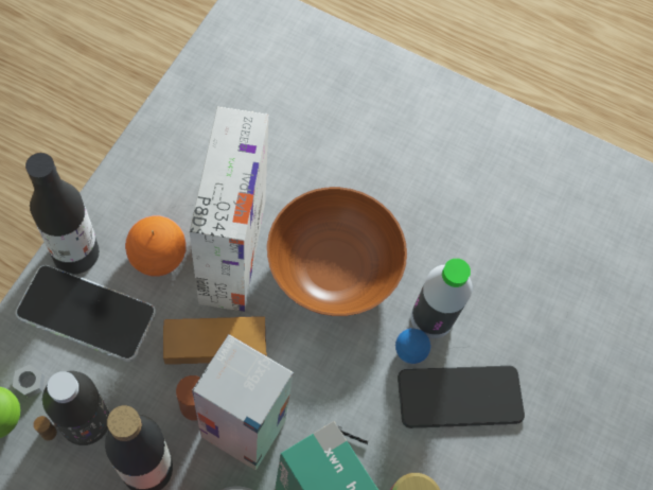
### Say the depth of the nut at (22,374). Measure in centimetres.
111.3 cm

### Looking at this photo, what's the depth of the bottle at (442,298) (centimetres)?
107.7 cm

### Need depth of the ball at (412,346) from the camera. Measure in centimetres.
113.3 cm

### Which is the more distant of the point at (329,476) and the phone at (460,397)?
the phone at (460,397)

### What distance is the point at (134,360) from the camera at (centimetres)?
114.2 cm

### I'd like to know the distance between the phone at (460,397) and the nut at (22,374). Measure in centimetres.
52.5 cm

### Using depth, how far is the point at (50,336) from the point at (38,268) (centimetres)?
9.0 cm

### The point at (337,451) or the point at (50,336), which one's closer?
the point at (337,451)

